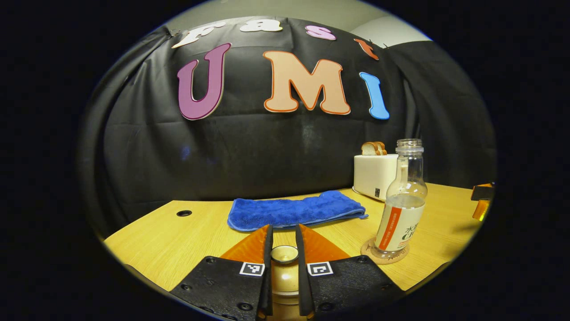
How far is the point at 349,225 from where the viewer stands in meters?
0.265

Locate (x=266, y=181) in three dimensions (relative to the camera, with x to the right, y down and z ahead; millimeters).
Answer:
(-65, 71, 498)

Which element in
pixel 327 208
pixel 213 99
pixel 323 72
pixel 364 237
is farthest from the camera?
pixel 323 72

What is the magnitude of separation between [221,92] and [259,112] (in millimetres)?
149

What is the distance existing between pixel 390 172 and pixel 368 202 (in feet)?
0.423

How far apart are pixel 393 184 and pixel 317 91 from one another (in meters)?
0.452

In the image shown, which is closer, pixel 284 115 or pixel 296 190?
pixel 284 115

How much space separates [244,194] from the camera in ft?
1.633

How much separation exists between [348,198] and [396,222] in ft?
0.769

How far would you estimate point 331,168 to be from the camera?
520 mm

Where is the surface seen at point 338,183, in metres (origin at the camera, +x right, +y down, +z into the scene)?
(0.218, 0.091, 0.538)

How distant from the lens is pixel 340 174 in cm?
53.0

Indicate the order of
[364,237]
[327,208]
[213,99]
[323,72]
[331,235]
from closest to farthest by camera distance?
[364,237], [331,235], [327,208], [213,99], [323,72]

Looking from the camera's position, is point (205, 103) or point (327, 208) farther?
point (205, 103)

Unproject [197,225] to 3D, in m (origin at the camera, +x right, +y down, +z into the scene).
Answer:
(-0.223, 0.179, 0.282)

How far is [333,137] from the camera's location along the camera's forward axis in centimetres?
49.9

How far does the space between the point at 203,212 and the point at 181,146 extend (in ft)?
0.932

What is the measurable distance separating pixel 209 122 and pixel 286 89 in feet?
0.961

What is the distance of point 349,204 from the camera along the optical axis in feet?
0.993

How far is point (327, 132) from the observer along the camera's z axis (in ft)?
1.613

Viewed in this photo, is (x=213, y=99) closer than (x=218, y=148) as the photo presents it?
Yes

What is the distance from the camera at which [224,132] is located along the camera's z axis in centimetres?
44.0

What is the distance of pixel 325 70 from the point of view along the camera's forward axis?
444 mm
